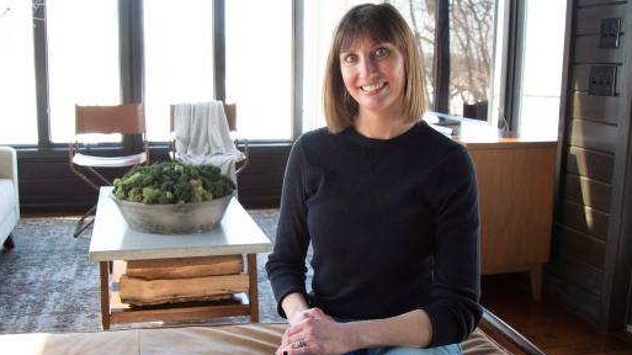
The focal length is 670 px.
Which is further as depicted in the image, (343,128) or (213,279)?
(213,279)

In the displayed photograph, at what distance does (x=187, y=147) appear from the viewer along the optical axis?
4675 millimetres

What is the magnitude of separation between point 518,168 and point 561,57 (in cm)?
68

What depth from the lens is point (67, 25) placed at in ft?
16.4

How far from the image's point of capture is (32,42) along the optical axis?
16.2 ft

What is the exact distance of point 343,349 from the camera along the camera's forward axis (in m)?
1.33

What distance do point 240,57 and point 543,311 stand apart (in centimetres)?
318

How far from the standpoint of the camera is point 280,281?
1.56 meters

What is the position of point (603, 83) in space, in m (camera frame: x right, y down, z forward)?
(1.17, -0.39, 2.82)

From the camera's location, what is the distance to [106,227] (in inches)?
103

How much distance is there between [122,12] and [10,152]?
5.14 ft

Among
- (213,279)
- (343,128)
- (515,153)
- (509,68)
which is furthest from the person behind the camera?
(509,68)

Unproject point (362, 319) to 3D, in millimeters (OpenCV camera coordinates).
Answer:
(101, 310, 1470)

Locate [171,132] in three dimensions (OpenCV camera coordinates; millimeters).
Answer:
(-1031, -321, 4722)

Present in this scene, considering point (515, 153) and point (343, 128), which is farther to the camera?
point (515, 153)

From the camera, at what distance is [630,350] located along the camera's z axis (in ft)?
8.88

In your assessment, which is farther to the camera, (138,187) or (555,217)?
(555,217)

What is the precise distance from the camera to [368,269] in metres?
1.44

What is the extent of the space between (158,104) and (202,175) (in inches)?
113

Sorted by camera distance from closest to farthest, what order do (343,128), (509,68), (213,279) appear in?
(343,128) → (213,279) → (509,68)

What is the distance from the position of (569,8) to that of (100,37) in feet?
11.3

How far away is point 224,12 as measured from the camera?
17.1ft

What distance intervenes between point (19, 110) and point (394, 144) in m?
4.37
